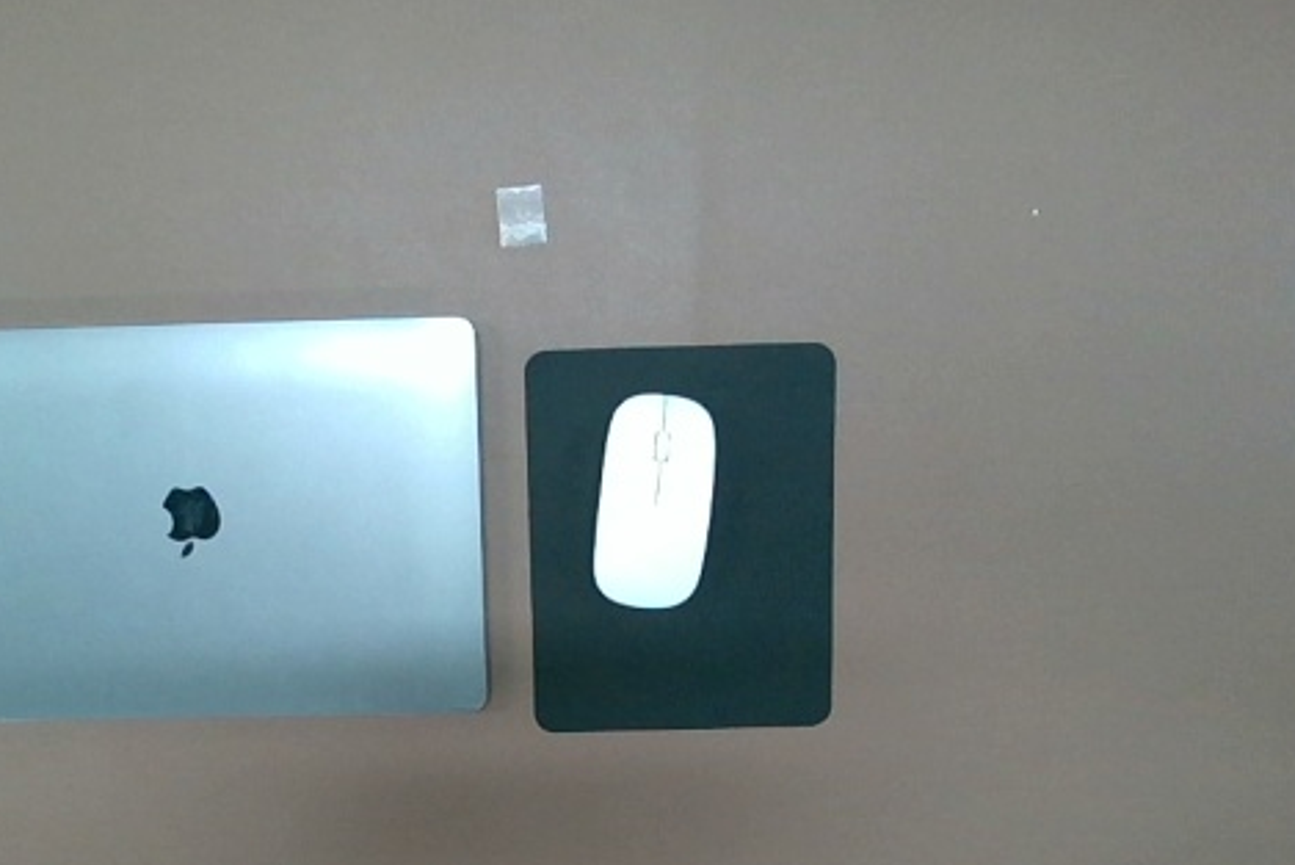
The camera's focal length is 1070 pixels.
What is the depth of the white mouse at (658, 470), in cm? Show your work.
Real size ≈ 11.2 cm
Opposite edges: (643, 605), (667, 396)
Size in the image = sqrt((667 - 643)^2 + (605 - 396)^2) = 210 px
Depth = focal length * real size / size in the image = 1070 * 11.2 / 210 = 57.1 cm
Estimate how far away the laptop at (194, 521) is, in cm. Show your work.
Real size ≈ 20.7 cm
Opposite edges: (189, 327), (200, 713)
Size in the image = sqrt((200 - 189)^2 + (713 - 327)^2) = 386 px
Depth = focal length * real size / size in the image = 1070 * 20.7 / 386 = 57.4 cm
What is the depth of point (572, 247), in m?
0.553
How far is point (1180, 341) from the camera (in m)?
0.555
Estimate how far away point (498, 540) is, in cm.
57.7
